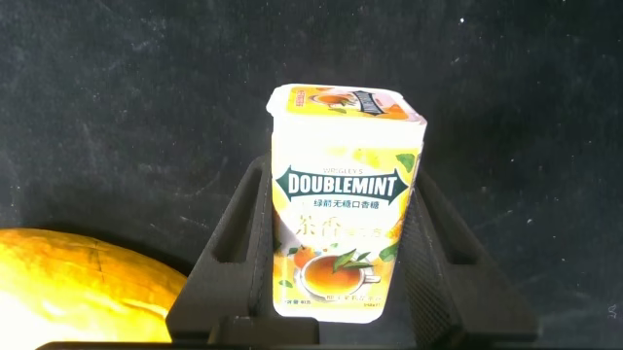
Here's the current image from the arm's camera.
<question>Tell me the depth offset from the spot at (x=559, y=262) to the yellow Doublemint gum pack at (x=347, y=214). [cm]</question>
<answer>about -4.0 cm</answer>
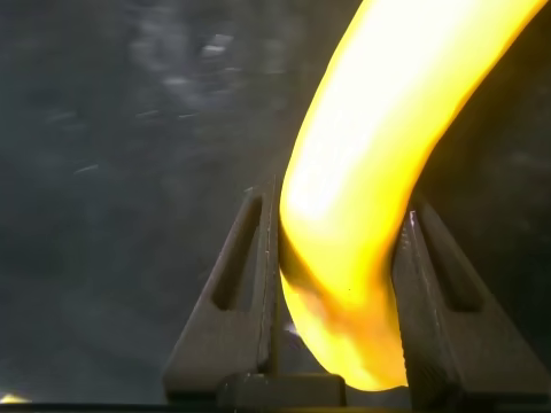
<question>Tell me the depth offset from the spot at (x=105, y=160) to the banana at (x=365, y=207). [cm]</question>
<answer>about -10.1 cm</answer>
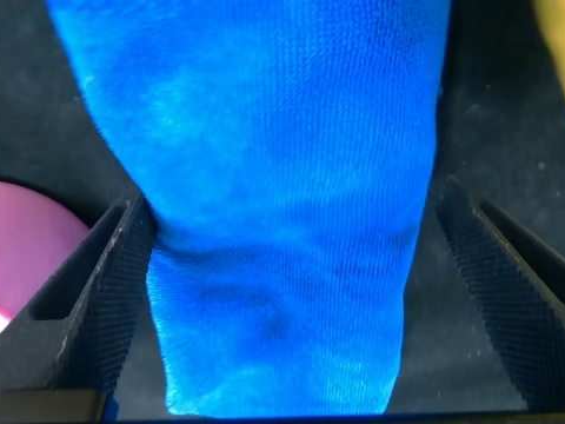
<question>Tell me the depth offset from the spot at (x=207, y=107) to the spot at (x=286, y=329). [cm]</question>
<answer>about 4.1 cm</answer>
